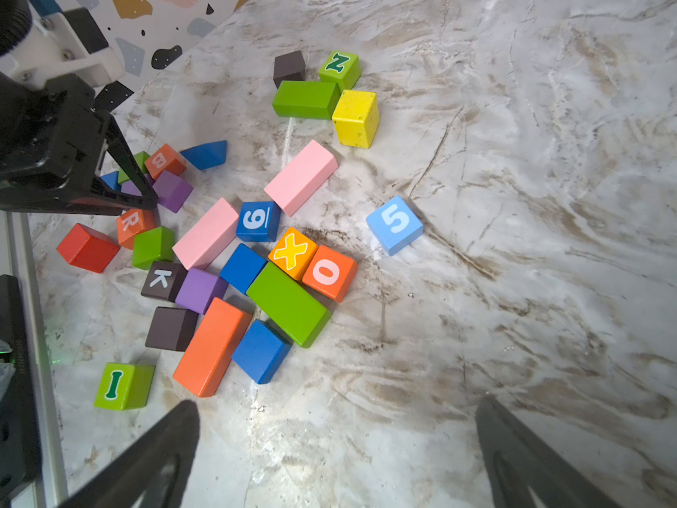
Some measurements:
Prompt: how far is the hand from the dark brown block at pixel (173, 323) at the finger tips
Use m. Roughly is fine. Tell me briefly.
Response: Around 0.18 m to the dark brown block at pixel (173, 323).

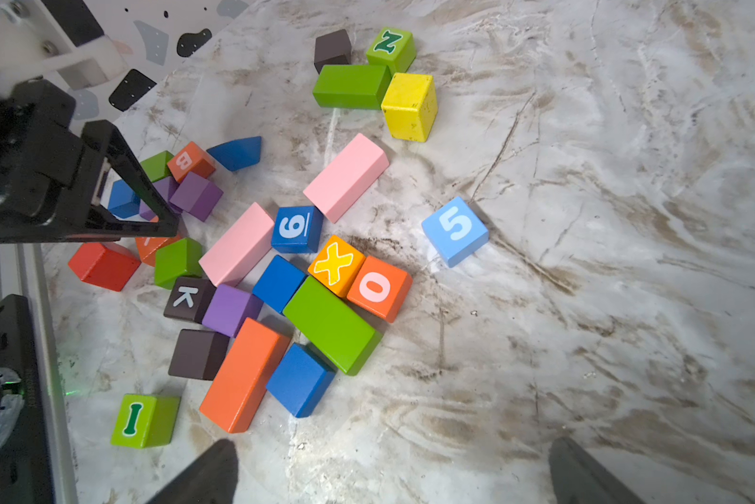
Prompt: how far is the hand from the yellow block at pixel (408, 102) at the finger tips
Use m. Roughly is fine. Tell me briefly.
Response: Around 0.20 m to the yellow block at pixel (408, 102).

